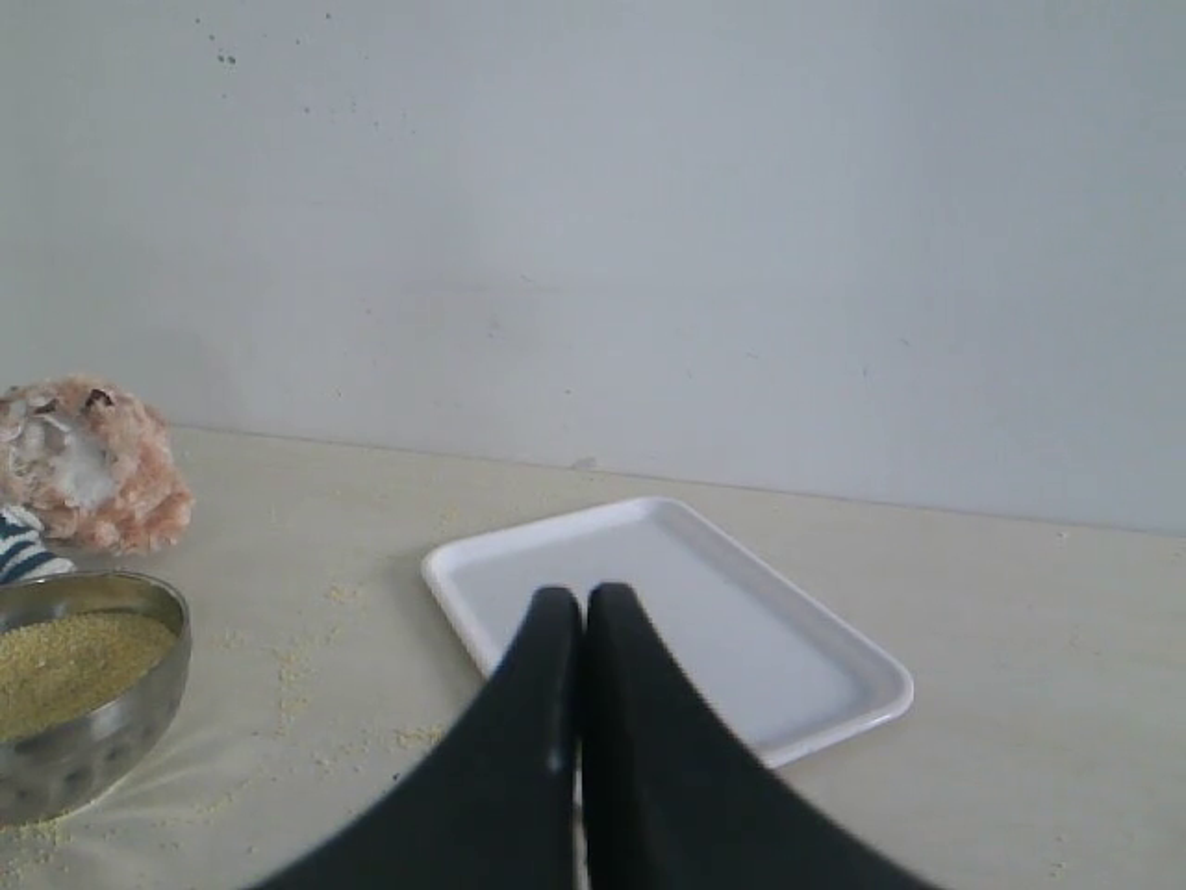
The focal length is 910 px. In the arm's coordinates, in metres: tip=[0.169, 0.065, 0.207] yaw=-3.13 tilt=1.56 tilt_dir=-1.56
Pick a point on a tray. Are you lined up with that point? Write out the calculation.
Tray: pixel (742, 620)
Spot straight below the gripper: below the picture
Offset right in the picture ≈ 0.085 m
Offset up in the picture ≈ 0.351 m
Picture right, in the arm's axes = (cos(yaw), sin(yaw)) = (cos(-3.13), sin(-3.13)) = (-1.000, -0.012)
Picture up, in the arm's axes = (-sin(yaw), cos(yaw)) = (0.012, -1.000)
Move = offset right · picture right + offset up · picture up = 0.085 · (-1.000, -0.012) + 0.351 · (0.012, -1.000) = (-0.081, -0.352) m
Goal = tip + move = (0.169, 0.065) + (-0.081, -0.352) = (0.088, -0.287) m
Distance to move = √((-0.081)² + (-0.352)²) = 0.361 m
Lined up (within 0.02 m)? 0.361 ≥ 0.02, so no
